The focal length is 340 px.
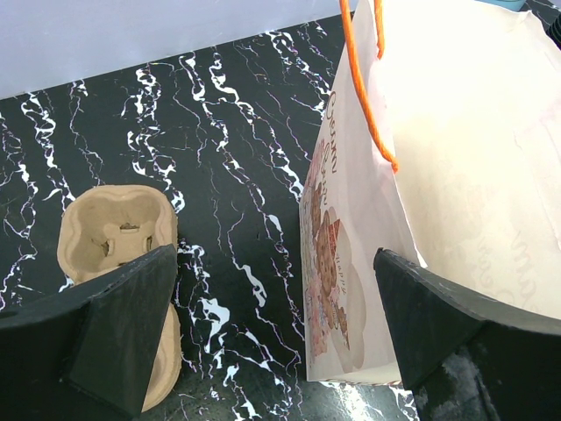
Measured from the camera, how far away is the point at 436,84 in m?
0.253

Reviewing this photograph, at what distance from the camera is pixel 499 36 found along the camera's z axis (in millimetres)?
222

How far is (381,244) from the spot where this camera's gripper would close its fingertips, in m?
0.050

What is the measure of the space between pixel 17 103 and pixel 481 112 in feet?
1.909

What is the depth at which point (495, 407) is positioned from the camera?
0.072 metres

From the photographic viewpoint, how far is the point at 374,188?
6.57 inches

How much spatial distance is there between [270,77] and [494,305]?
52.5 centimetres

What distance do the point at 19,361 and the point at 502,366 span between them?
0.295ft

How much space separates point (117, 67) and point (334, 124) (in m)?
0.437

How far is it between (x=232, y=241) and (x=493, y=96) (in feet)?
0.972

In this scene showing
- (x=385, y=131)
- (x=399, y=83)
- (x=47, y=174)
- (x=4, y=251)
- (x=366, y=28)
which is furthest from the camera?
(x=47, y=174)

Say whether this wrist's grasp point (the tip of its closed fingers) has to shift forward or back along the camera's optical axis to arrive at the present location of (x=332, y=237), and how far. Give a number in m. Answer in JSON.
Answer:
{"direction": "forward", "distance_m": 0.099}

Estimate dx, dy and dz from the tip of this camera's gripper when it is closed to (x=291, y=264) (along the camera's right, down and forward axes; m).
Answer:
(0.013, 0.041, 0.257)

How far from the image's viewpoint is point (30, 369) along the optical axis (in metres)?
0.061

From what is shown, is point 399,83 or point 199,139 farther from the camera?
point 199,139

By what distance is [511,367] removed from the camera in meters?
0.065

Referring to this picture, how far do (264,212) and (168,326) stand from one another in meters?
0.186

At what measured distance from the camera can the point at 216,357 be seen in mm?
354

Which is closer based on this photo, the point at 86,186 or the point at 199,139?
the point at 86,186

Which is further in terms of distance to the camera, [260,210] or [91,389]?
[260,210]

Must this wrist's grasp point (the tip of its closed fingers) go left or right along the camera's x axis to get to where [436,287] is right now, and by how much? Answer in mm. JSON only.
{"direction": "right", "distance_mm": 47}

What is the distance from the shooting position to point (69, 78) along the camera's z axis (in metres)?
0.506

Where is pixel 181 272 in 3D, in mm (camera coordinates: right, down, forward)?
(-116, 67, 392)

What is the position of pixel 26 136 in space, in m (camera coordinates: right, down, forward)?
(-0.347, -0.105, 0.460)

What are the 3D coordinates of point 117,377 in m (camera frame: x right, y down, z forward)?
(-0.046, 0.046, 0.095)

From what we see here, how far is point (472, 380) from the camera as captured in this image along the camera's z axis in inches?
3.04

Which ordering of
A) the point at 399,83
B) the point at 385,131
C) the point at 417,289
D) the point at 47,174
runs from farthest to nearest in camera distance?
the point at 47,174 > the point at 399,83 > the point at 385,131 > the point at 417,289
